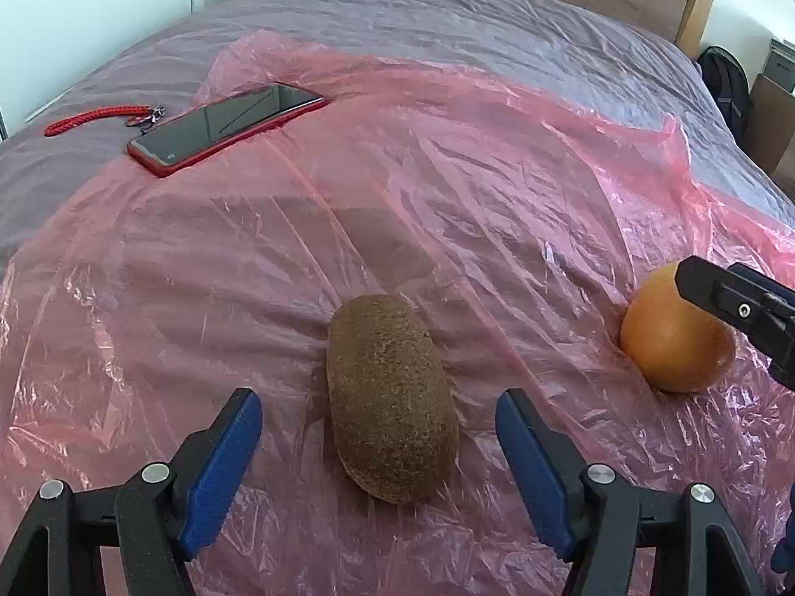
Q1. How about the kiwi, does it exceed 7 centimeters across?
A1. no

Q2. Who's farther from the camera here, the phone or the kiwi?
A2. the phone

